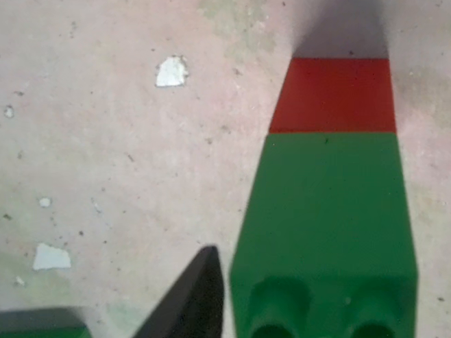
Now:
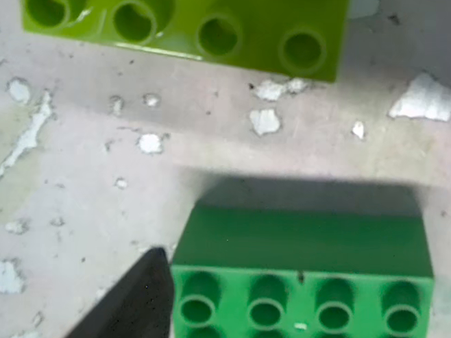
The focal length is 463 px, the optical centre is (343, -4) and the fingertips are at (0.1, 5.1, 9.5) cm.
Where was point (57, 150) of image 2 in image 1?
out of view
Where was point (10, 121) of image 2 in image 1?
out of view
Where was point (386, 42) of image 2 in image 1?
[9, 229]
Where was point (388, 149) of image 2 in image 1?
[43, 289]
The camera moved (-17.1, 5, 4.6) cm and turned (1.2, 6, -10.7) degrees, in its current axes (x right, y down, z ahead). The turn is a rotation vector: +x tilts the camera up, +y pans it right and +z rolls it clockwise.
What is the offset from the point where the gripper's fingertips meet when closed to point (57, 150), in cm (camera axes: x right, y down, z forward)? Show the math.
Same point in image 1: out of view, so can't triangulate
Estimated depth ≈ 12.4 cm
Right of the camera ≈ -7.7 cm
Down from the camera ≈ 3.8 cm
From the fingertips = (right, down, depth) − fingertips = (-7.7, 3.8, 12.4) − (0.1, 5.1, 9.5) = (-7.8, -1.3, 2.9) cm
Would the fingertips close on that exact spot? no
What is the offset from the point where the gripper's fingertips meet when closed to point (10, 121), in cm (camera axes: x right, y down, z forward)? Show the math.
Same point in image 1: out of view, so can't triangulate
Estimated depth ≈ 12.1 cm
Right of the camera ≈ -8.7 cm
Down from the camera ≈ 3.0 cm
From the fingertips = (right, down, depth) − fingertips = (-8.7, 3.0, 12.1) − (0.1, 5.1, 9.5) = (-8.8, -2.1, 2.6) cm
Would the fingertips close on that exact spot? no
